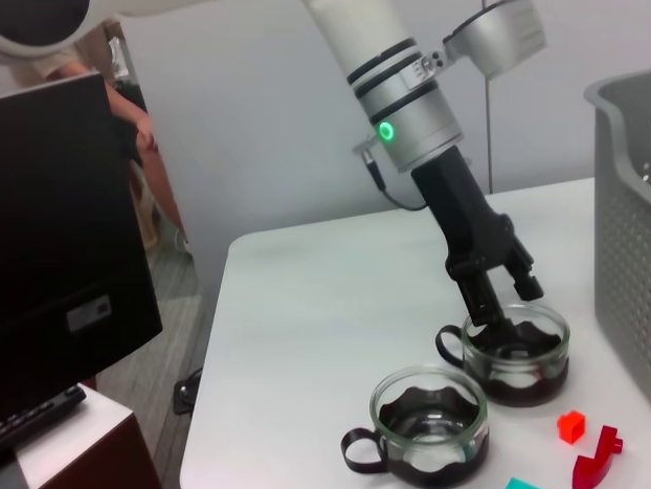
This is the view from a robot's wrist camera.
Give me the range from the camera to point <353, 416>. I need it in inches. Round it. 19 in
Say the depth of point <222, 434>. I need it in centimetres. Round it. 49 cm
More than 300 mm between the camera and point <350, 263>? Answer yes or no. yes
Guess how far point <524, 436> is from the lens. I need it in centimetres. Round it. 43 cm
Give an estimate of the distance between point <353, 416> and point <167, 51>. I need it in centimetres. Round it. 47 cm
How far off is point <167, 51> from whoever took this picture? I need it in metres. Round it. 0.72 m
